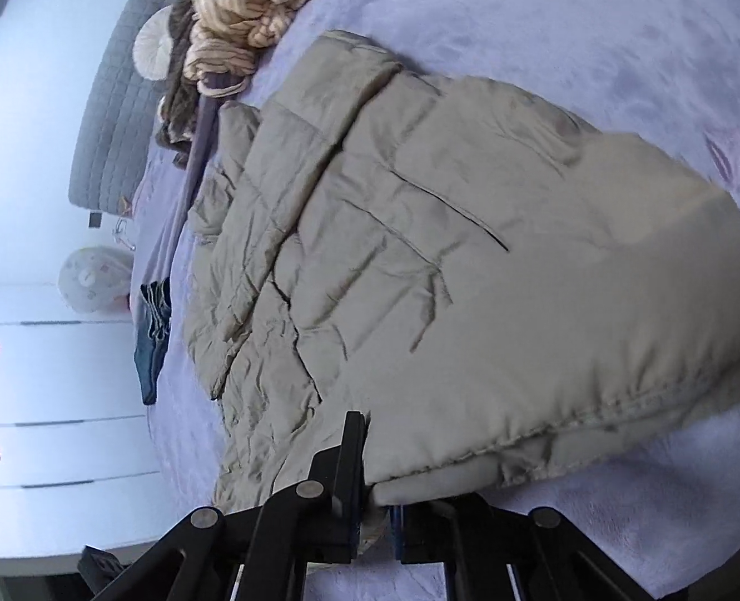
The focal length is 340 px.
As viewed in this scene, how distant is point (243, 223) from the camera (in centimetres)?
38.5

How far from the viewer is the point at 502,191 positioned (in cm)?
17.0

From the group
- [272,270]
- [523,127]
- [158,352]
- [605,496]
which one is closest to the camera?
[605,496]

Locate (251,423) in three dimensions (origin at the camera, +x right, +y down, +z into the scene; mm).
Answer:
(-151, 153, 392)

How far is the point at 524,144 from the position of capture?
0.16 metres

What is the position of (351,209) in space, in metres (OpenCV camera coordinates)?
(-0.015, -0.073, 0.267)

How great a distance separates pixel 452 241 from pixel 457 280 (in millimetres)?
25

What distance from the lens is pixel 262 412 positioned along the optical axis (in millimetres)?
359

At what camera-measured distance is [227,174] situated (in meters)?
0.45

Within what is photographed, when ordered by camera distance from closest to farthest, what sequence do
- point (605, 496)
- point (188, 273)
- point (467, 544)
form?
point (467, 544), point (605, 496), point (188, 273)

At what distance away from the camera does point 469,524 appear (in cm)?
6.2

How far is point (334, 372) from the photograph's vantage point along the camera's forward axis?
0.27 metres

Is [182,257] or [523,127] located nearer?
[523,127]

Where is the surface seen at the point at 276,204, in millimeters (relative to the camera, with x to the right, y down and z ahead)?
(-95, -99, 329)

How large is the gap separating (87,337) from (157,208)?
4.855ft

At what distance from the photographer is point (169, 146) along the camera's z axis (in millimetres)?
624

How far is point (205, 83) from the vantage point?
0.54m

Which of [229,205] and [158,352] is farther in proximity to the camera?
[158,352]

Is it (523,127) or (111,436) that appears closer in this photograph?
(523,127)

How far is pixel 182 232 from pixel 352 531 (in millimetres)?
888

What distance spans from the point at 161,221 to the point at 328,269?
985 millimetres

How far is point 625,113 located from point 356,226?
0.694 feet

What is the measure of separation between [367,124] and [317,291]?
0.15 m
